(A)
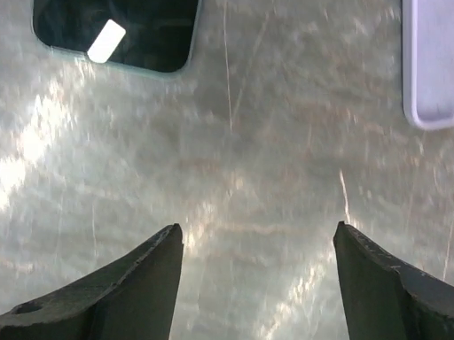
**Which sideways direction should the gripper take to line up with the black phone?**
left

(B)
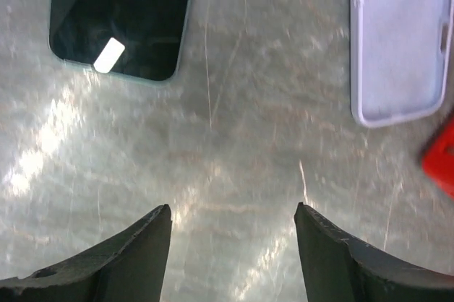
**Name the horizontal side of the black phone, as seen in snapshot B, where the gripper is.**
right

